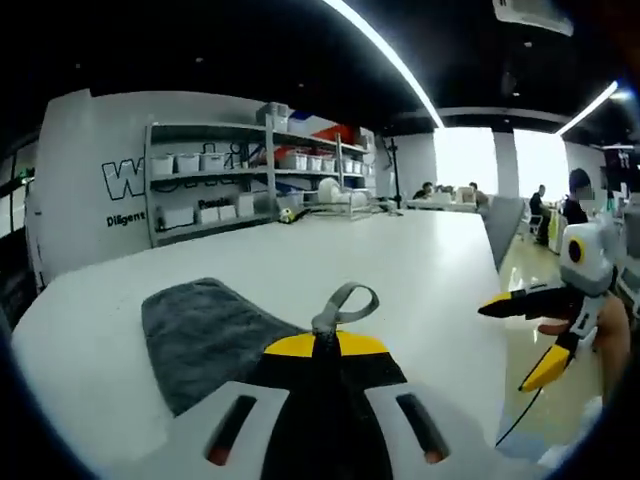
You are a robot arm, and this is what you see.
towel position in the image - (204, 329)
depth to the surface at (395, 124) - 5.33 metres
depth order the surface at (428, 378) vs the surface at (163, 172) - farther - the surface at (163, 172)
